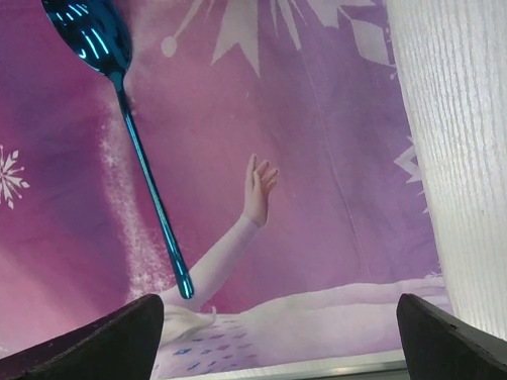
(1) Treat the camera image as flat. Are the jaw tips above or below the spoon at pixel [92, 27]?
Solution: below
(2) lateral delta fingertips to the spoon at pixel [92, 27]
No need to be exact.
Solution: left: 10 cm
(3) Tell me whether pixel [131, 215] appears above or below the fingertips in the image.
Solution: above
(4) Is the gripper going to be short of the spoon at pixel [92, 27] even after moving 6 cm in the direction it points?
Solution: yes
